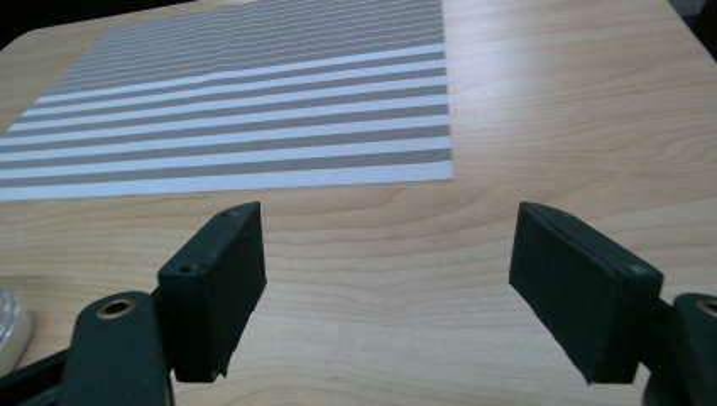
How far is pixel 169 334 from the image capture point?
69 millimetres

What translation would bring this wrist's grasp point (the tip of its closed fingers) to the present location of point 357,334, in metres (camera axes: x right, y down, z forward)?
(-0.009, 0.058, 0.067)

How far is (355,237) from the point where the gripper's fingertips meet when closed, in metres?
0.102

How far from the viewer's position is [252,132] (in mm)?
293

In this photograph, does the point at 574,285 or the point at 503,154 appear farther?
the point at 503,154

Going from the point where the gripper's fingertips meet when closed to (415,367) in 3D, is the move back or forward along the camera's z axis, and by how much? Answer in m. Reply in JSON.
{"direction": "forward", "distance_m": 0.053}

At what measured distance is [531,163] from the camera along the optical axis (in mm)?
218

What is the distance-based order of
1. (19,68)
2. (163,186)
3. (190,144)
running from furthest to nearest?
(19,68) → (190,144) → (163,186)

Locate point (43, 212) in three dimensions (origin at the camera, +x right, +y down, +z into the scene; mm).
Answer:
(-250, 8, 290)

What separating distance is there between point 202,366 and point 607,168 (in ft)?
0.731

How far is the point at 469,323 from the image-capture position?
0.172 meters

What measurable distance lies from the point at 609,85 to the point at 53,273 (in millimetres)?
394

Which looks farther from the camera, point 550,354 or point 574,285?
point 550,354

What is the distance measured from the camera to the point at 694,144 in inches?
7.96

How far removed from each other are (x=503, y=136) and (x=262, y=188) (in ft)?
0.533

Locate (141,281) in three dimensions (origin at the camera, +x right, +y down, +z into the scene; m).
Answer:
(-0.135, 0.049, 0.228)

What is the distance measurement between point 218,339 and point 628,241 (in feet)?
0.630

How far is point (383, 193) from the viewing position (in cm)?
22.8

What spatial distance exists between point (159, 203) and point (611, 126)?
30.6 cm

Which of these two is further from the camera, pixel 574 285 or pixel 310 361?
pixel 310 361

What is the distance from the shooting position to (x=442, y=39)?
0.314m

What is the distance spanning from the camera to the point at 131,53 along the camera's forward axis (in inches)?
17.20

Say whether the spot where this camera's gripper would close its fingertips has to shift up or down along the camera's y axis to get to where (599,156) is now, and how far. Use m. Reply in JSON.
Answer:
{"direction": "up", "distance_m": 0.033}

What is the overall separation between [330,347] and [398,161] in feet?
0.401

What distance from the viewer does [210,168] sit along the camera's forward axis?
0.278 m

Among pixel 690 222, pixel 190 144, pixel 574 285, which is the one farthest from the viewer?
pixel 190 144

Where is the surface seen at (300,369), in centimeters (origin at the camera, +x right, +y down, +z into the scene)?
(-2.8, 8.0, 17.5)
